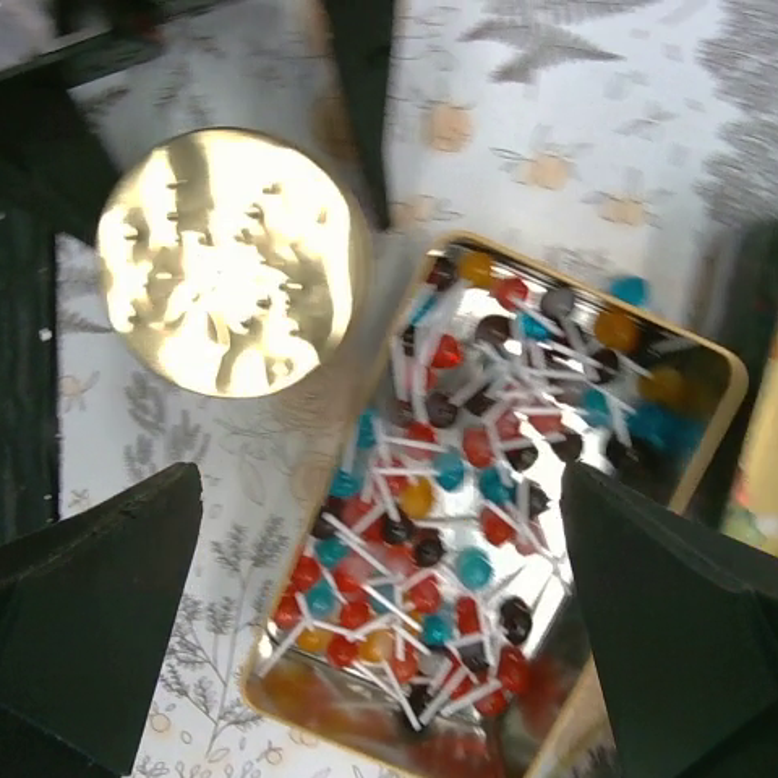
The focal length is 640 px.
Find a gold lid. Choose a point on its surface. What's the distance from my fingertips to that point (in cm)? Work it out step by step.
Where the fingertips would meet: pixel (380, 478), depth: about 14.9 cm
Gold lid: pixel (235, 247), depth: about 19.3 cm
Forward = object depth - fingertip depth = 19.3 - 14.9 = 4.4 cm
Right of the fingertips: about -4.4 cm
Down from the fingertips: about -6.4 cm
Distance = sqrt(forward^2 + right^2 + down^2) = sqrt(4.4^2 + (-4.4)^2 + (-6.4)^2) = 8.9 cm
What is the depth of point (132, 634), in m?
0.109
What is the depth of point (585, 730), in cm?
28.7
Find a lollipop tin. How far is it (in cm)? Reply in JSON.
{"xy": [423, 644], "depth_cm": 26.5}
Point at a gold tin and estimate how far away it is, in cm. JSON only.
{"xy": [315, 697], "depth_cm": 26.7}
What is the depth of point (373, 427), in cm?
25.4
